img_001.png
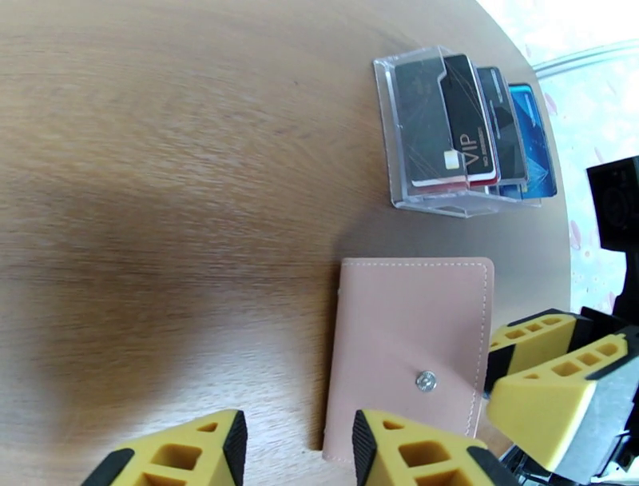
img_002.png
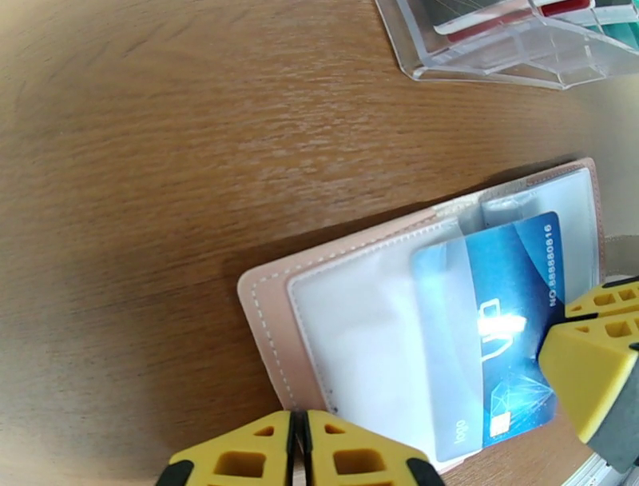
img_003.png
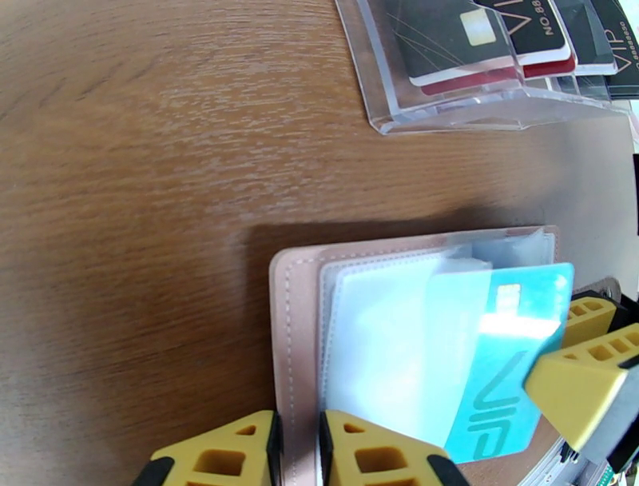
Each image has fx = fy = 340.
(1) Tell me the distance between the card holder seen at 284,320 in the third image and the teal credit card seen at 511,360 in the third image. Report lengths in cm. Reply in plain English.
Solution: Somewhere around 7.9 centimetres.
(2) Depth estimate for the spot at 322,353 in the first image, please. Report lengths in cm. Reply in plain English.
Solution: Roughly 16.2 centimetres from the viewpoint.
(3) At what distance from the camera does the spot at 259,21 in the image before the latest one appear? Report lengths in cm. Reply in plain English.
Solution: Its depth is about 7.7 centimetres.
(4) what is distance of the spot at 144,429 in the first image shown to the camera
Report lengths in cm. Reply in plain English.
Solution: Maybe 11.1 centimetres.
